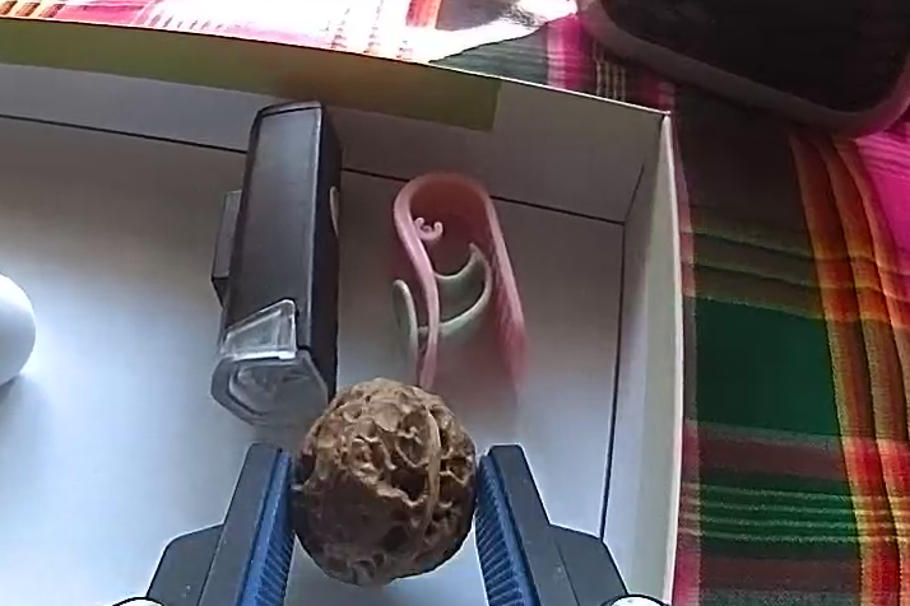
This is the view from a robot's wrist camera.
Compared with the walnut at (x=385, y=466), does the pink clip need the focus ring turned more toward minimum focus?
A: yes B: no
B
To bring the camera into contact with one of the walnut or the pink clip, which needs more travel?
A: the pink clip B: the walnut
A
Want the shallow white cardboard tray at (x=66, y=157) farther from the image centre? Push it from which side, left or right?
A: left B: right
B
